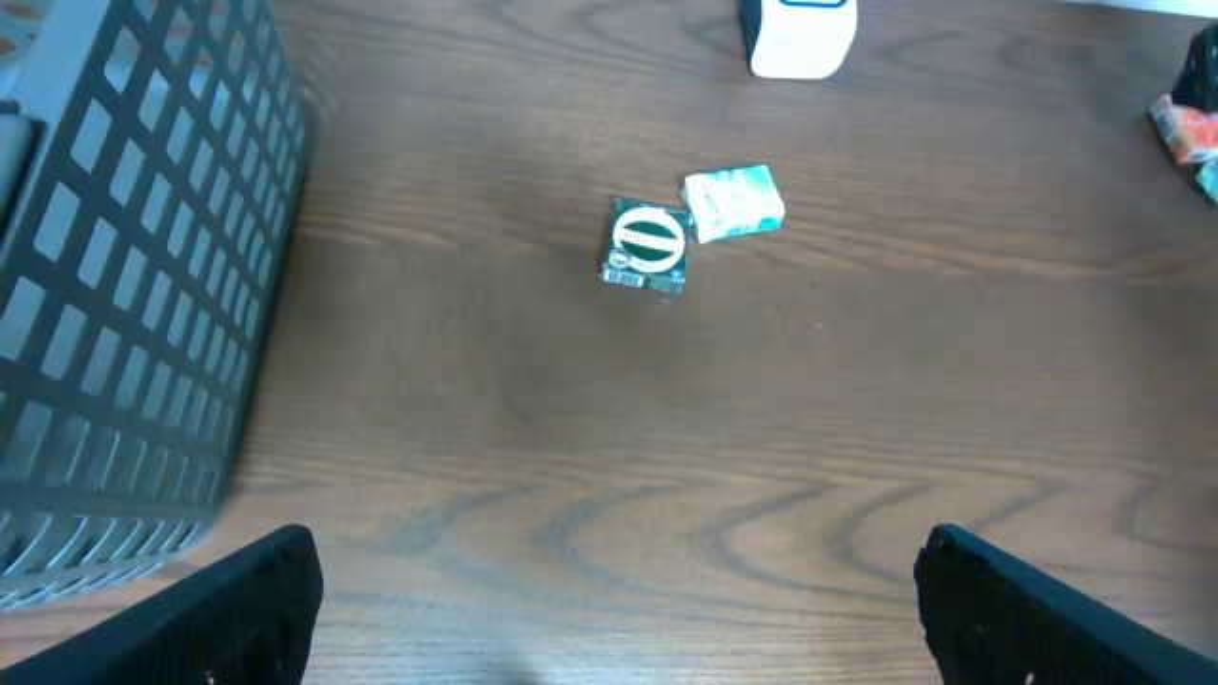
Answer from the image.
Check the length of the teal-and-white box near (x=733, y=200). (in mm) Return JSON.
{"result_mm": 76}
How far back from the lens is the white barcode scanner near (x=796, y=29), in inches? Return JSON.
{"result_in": 21.1}
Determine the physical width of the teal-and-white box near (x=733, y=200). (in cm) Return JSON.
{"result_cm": 5.3}
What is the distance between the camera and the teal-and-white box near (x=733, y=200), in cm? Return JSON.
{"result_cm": 49.3}
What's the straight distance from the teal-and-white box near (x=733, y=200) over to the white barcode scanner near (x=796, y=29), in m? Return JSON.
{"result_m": 0.179}
